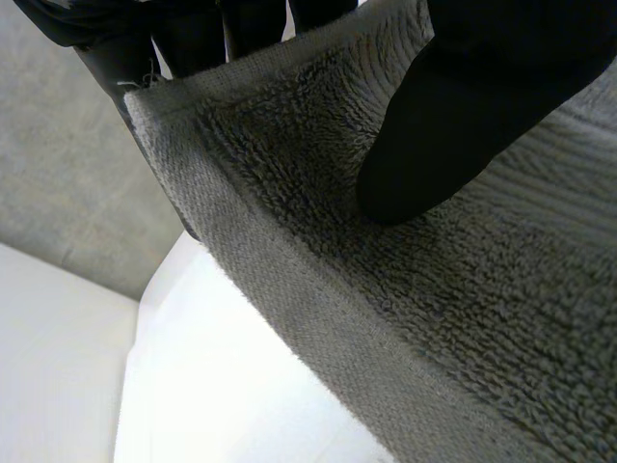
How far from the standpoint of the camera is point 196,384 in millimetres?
343

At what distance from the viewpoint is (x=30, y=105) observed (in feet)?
1.760

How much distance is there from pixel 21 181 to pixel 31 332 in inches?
9.58

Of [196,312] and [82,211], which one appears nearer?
[196,312]

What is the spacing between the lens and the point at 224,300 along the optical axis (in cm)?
39.0

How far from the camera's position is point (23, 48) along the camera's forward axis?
51.2cm

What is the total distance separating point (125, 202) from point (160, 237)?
83 millimetres

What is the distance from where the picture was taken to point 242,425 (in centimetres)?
26.8

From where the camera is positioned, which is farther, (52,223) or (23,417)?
(52,223)

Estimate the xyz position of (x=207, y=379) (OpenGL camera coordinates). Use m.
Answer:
(-0.090, -0.128, -0.332)

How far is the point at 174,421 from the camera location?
1.108ft

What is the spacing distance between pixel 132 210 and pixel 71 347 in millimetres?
240

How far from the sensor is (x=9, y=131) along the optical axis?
0.539m

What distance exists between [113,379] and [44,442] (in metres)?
0.119

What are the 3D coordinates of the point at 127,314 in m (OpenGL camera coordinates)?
(-0.299, -0.132, -0.621)

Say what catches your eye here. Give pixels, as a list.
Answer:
- towel (463,318)

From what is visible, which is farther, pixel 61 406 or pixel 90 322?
pixel 90 322

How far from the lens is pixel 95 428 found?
0.405 metres
